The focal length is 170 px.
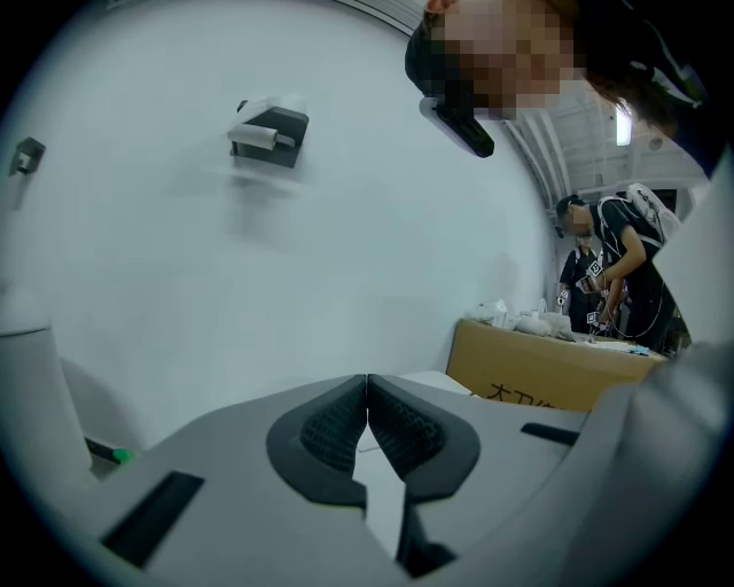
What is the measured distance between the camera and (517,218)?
3.662 ft

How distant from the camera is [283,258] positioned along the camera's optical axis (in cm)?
41.1

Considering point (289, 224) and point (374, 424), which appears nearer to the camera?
point (374, 424)

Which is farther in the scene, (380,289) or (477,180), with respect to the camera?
(477,180)

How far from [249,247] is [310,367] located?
1.191 ft

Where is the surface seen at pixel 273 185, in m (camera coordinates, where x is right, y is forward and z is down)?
(-0.252, 0.377, -0.281)

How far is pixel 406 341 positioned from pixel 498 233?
3.045ft

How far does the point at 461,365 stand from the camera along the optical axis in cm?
70.0

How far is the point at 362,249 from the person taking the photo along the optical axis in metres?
0.510

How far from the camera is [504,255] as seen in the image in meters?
0.973

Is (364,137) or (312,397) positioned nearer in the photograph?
(312,397)

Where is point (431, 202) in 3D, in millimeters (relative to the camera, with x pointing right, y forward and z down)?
(250, 631, -362)

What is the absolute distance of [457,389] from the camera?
0.422 metres

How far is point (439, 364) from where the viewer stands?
73.0 cm

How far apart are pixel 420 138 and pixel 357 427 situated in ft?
3.058

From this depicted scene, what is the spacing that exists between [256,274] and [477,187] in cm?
112.1

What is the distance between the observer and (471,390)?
625 millimetres

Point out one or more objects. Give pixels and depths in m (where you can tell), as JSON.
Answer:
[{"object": "person", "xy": [608, 265]}, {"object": "white wall", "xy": [288, 265], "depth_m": 0.417}]
